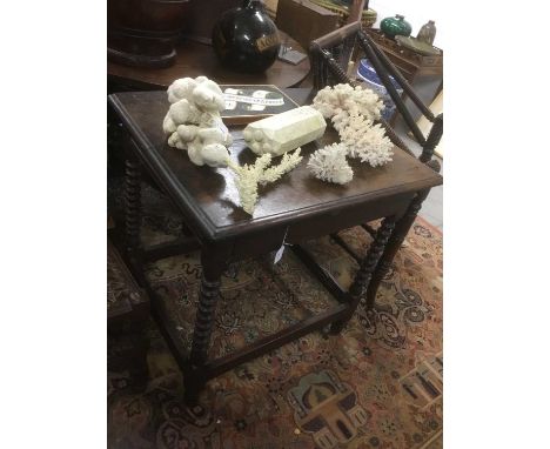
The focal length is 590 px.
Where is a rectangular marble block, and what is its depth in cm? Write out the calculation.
Location: (284, 131)
Edge pixels: (246, 141), (323, 120)
Apparent size = √((323 − 246)² + (141 − 120)²) = 80 px
True size ≈ 25.3 cm
Depth = focal length × true size / apparent size = 590 × 25.3 / 80 = 186.6 cm
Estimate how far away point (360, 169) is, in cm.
196.8
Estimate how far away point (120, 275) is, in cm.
195.7
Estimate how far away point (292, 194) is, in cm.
176.1
